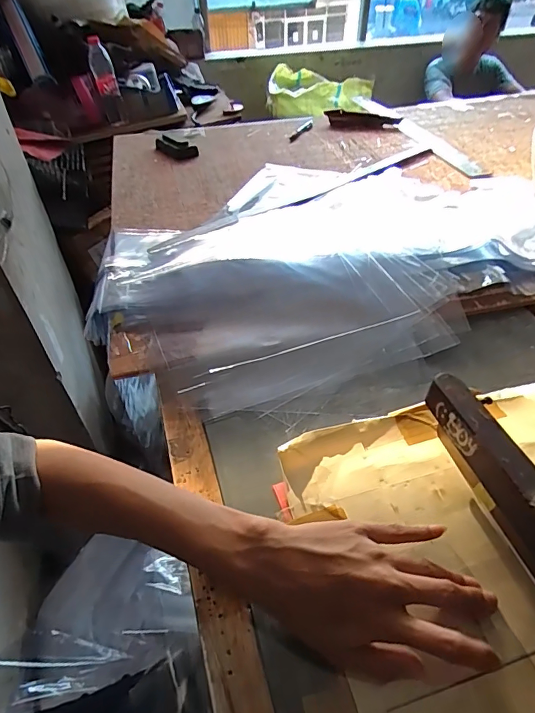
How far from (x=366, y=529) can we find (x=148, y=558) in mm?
984

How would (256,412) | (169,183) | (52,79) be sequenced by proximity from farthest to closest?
(52,79), (169,183), (256,412)

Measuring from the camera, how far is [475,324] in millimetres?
493

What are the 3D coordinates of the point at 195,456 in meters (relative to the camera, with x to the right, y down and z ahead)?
(-0.063, 0.088, 0.383)

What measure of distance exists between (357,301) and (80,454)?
1.070 ft

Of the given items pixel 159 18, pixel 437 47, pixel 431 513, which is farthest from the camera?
pixel 437 47

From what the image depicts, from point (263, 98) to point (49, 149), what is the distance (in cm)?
127.6

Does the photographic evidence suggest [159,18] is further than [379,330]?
Yes

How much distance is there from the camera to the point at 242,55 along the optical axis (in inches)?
79.13

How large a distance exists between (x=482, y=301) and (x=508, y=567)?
1.006ft

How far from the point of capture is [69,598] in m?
1.043

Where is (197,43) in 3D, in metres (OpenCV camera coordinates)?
(-0.297, -1.332, 1.857)

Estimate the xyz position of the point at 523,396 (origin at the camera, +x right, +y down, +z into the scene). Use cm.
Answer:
(24.5, 3.8, 41.8)

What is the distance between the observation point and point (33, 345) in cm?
85.7

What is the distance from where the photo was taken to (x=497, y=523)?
0.333m

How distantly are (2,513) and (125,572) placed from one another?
0.928 m

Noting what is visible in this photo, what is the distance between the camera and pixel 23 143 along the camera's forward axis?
3.404ft

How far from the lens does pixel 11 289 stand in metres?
0.764

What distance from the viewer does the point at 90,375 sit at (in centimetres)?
117.1

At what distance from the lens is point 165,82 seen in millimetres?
1308

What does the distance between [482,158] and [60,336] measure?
95.7 centimetres

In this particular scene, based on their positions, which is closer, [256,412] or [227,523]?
[227,523]

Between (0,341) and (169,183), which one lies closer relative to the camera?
(169,183)
